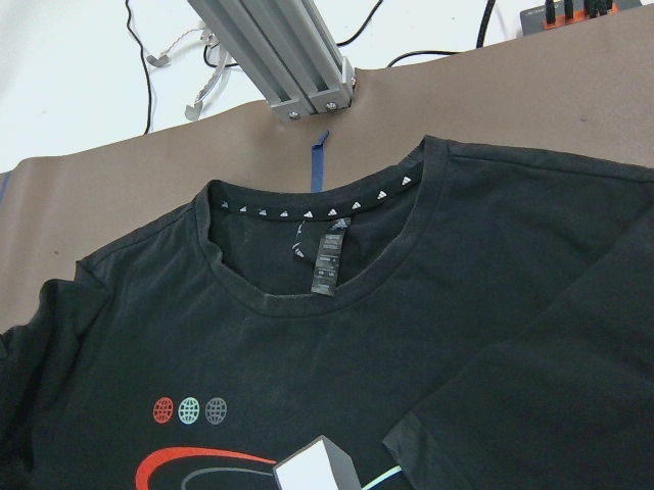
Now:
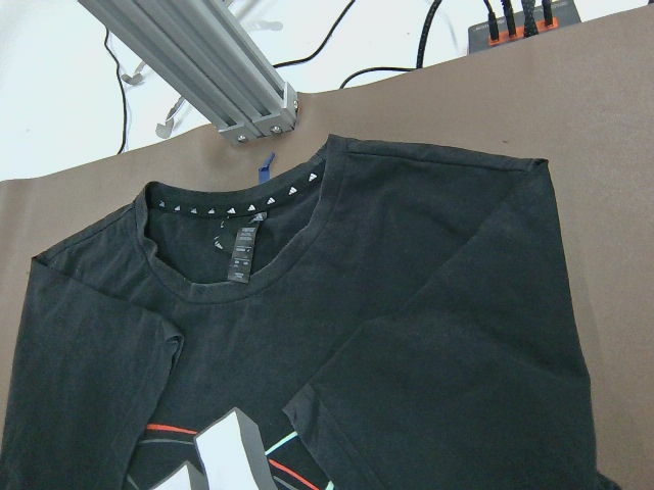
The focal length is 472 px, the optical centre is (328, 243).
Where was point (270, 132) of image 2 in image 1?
[325, 108]
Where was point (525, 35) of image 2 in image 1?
[589, 16]
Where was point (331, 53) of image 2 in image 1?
[371, 37]
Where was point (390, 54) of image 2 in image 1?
[435, 39]
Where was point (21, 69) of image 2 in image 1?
[38, 51]
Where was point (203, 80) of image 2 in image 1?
[266, 48]
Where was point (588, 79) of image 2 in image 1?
out of view
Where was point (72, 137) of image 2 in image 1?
[92, 119]
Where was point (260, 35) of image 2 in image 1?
hidden
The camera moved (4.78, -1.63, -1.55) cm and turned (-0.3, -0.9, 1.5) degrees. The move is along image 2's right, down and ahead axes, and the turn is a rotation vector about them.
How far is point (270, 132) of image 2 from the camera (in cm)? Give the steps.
Same point in image 1: (325, 108)
Lens distortion: small
Without the rotation = (325, 108) rotated by (0.3, 0.9, -1.5) degrees = (329, 105)
Disparity in x = 329 - 270 = 59 px
Pixels from centre = 329 - 328 = 1 px
Depth = (focal length × move right - pixels from centre × move ahead) / disparity = (472 × 4.78 - 1 × (-1.55)) / 59 = (2256.16 - (-1.55)) / 59 = 2257.71 / 59 = 38.3 cm
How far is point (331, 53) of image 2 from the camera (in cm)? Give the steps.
Same point in image 1: (371, 37)
Lens distortion: small
Without the rotation = (371, 37) rotated by (0.3, 0.9, -1.5) degrees = (373, 33)
Disparity in x = 373 - 331 = 42 px
Pixels from centre = 373 - 328 = 45 px
Depth = (focal length × move right - pixels from centre × move ahead) / disparity = (472 × 4.78 - 45 × (-1.55)) / 42 = (2256.16 - (-69.75)) / 42 = 2325.91 / 42 = 55.4 cm
